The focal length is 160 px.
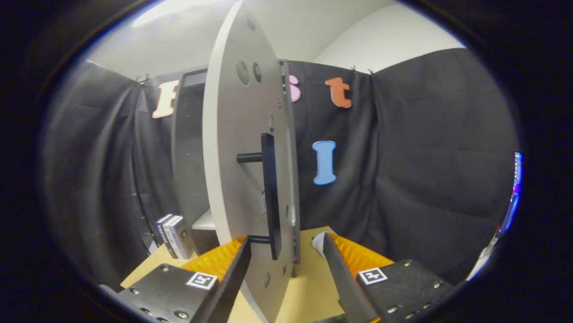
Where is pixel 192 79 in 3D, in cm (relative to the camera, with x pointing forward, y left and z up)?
(44.1, 33.1, 34.2)

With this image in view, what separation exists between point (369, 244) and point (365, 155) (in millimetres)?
865

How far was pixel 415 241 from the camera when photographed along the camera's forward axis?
0.680 metres

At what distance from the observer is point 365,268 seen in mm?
74

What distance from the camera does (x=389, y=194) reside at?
97.5 centimetres

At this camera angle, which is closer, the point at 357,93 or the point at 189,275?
the point at 189,275

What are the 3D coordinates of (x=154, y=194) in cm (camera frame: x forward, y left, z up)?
(78.9, 85.8, -22.3)

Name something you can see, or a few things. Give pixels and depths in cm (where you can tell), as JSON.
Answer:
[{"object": "tan wooden bench", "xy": [307, 297]}, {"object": "pale grey cabinet door", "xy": [235, 152]}, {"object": "pale shelf", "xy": [206, 221], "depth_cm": 49.5}]

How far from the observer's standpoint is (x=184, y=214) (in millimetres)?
424

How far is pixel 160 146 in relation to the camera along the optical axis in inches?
31.61

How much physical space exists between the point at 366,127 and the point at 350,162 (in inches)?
12.61

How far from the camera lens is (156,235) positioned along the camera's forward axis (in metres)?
0.761

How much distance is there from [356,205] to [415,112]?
871 mm

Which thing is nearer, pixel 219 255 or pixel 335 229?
pixel 219 255

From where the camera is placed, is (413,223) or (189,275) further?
(413,223)

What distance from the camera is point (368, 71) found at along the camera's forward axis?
42.79 inches

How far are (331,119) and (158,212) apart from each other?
4.459ft

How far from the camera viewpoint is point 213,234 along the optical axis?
616 mm
